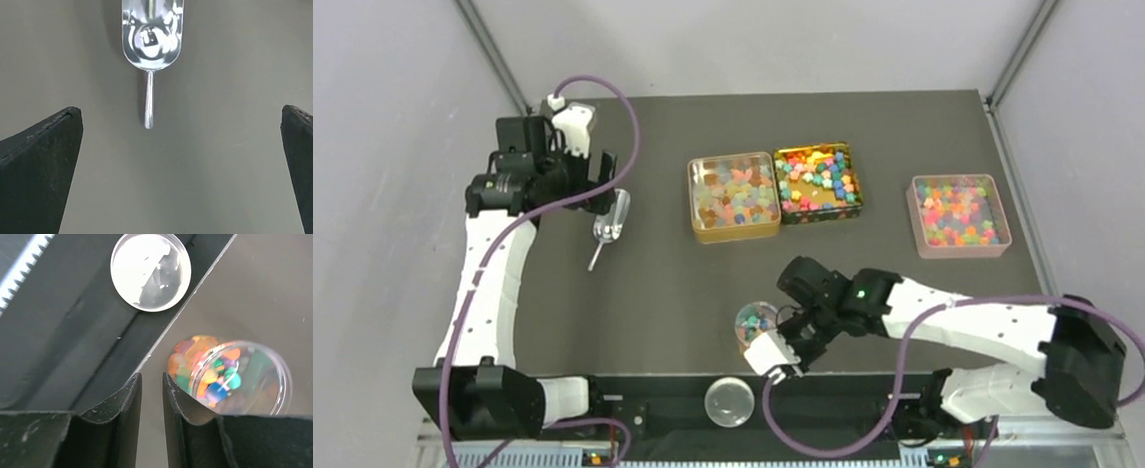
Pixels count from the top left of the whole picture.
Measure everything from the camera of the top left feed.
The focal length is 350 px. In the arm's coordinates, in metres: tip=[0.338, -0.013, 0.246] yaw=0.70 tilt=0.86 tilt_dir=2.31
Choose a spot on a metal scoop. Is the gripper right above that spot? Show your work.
Metal scoop: pixel (152, 26)
Where the gripper would land: (192, 84)
Offset right in the image ≈ -0.038 m
Offset up in the image ≈ 0.059 m
Image right, in the arm's axes = (cos(yaw), sin(yaw)) = (cos(0.70), sin(0.70)) = (0.765, 0.644)
Image up, in the arm's axes = (-sin(yaw), cos(yaw)) = (-0.644, 0.765)
Move = offset right * image right + offset up * image up = -0.038 * (0.765, 0.644) + 0.059 * (-0.644, 0.765) = (-0.067, 0.021) m
Target = tip + move = (0.338, -0.013) + (-0.067, 0.021) = (0.271, 0.008) m
Distance to move = sqrt((-0.067)^2 + 0.021^2) = 0.070 m
Lined up (within 0.02 m)? 0.070 >= 0.02, so no
